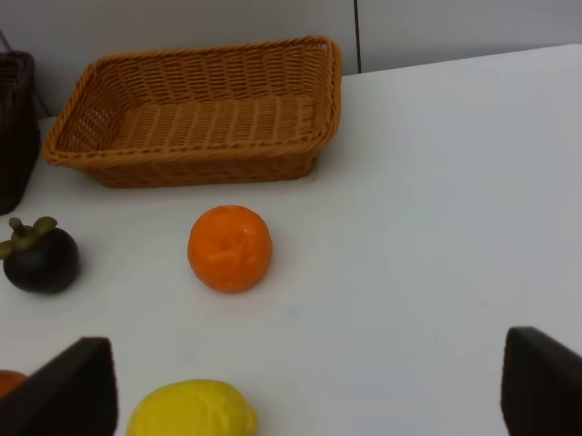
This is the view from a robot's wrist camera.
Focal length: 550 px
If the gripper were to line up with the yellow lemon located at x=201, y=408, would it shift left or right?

left

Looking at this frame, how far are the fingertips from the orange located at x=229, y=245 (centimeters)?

33.0 cm

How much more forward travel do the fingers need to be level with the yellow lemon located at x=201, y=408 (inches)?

6.9 in

